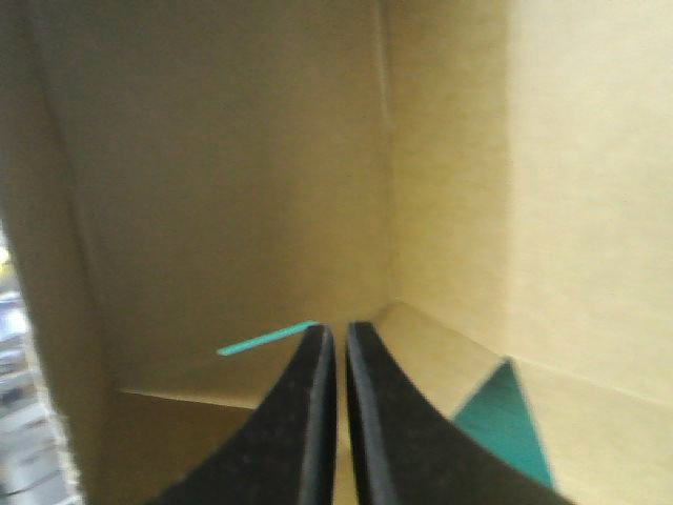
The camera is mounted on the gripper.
> Quick one: depth of the surface at (x=388, y=475)? I need it in centimetres. Reply in plain English.
The surface at (x=388, y=475) is at a depth of 6.3 cm.
> checking depth order, the surface at (x=461, y=334) or the surface at (x=596, y=351) nearer the camera? Reply in plain English.
Between the surface at (x=461, y=334) and the surface at (x=596, y=351), the one that comes first in depth is the surface at (x=596, y=351).
> Of the surface at (x=400, y=480) and the surface at (x=623, y=115), which one is farther from the camera? Reply in plain English.
Seen from the camera, of the surface at (x=623, y=115) and the surface at (x=400, y=480) the further one is the surface at (x=623, y=115).
> How much distance separates the camera from the surface at (x=592, y=289)? I need it in centimetres. Reply in plain English.
From the lens, the surface at (x=592, y=289) is about 24.2 cm away.
> If I'm looking through this camera, how far away is the surface at (x=525, y=44)? I need it in centimetres. Reply in plain English.
The surface at (x=525, y=44) sits 23.0 cm from the camera.
